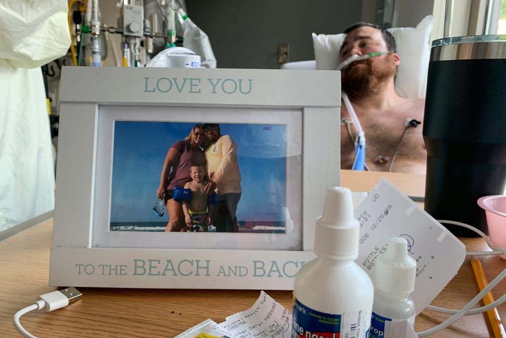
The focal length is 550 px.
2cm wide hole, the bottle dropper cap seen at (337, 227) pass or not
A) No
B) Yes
A)
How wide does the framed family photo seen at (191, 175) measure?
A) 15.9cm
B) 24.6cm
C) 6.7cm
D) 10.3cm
B)
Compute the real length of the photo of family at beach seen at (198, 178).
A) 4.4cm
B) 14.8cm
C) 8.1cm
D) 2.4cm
B)
